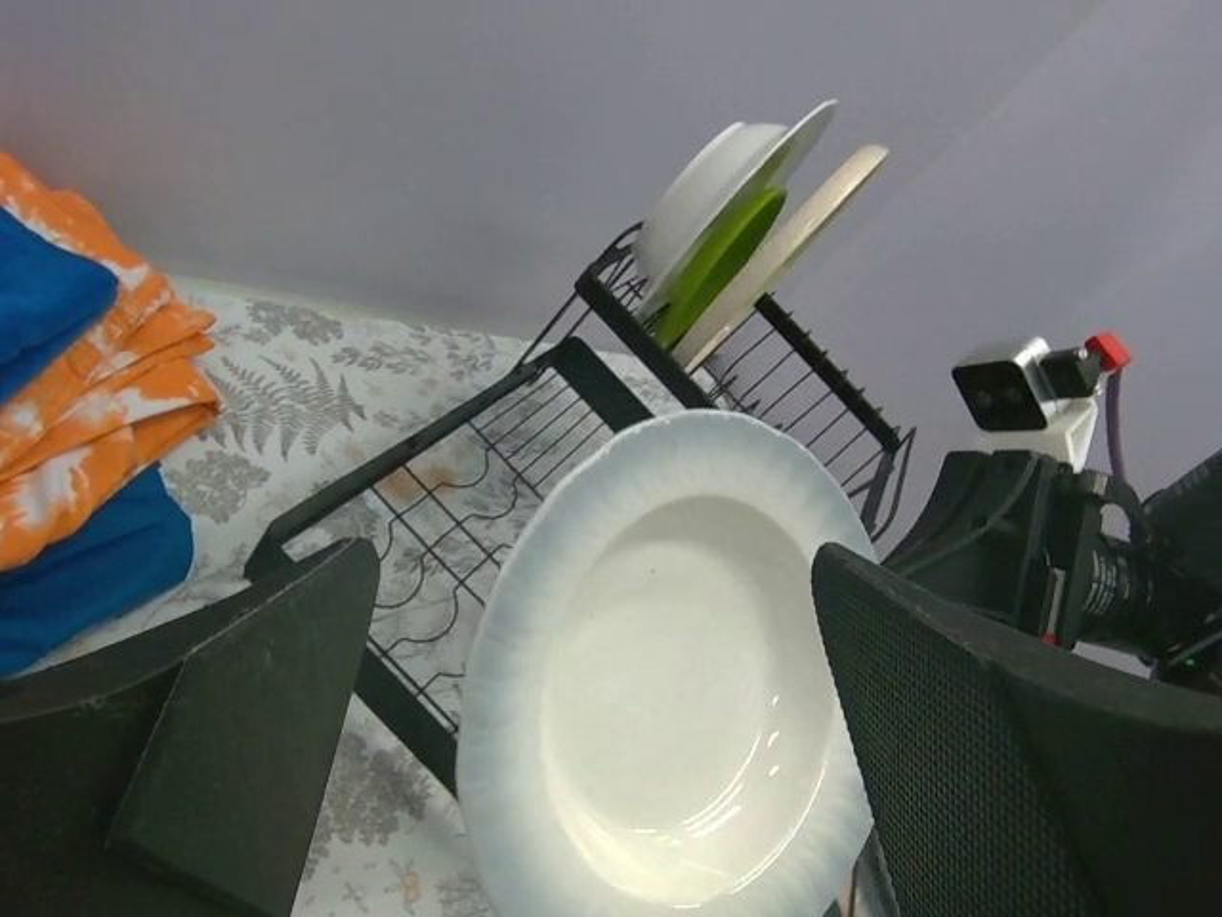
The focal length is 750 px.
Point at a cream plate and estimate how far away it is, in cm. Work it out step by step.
Position in the image: (812, 211)
Edge pixels: (680, 361), (879, 147)
Size in the image = sqrt((879 - 680)^2 + (361 - 147)^2) = 292 px
Physical size: about 17.5 cm
Distance = focal length * physical size / size in the image = 750 * 17.5 / 292 = 44.9 cm
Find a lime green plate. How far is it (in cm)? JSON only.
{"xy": [722, 266], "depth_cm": 49.1}
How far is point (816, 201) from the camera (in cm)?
42.9
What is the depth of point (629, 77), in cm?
61.1
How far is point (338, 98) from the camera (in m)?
0.535
